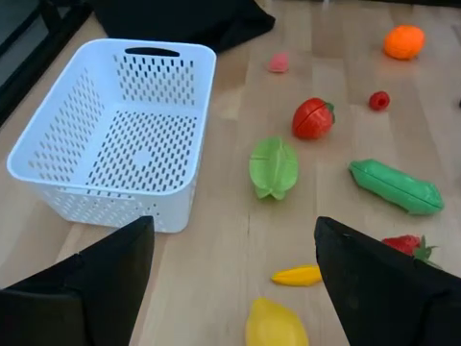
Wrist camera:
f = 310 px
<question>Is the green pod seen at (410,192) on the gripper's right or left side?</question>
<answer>Right.</answer>
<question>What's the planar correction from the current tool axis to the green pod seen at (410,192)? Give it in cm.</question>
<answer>18.4 cm right, 6.0 cm down.</answer>
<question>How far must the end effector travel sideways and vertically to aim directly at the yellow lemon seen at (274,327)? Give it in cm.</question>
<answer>3.6 cm right, 11.6 cm down.</answer>
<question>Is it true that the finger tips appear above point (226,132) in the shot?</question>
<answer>No.</answer>
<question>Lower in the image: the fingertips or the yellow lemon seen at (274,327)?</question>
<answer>The yellow lemon seen at (274,327).</answer>
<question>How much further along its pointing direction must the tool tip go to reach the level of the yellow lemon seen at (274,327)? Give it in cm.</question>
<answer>~6.9 cm.</answer>
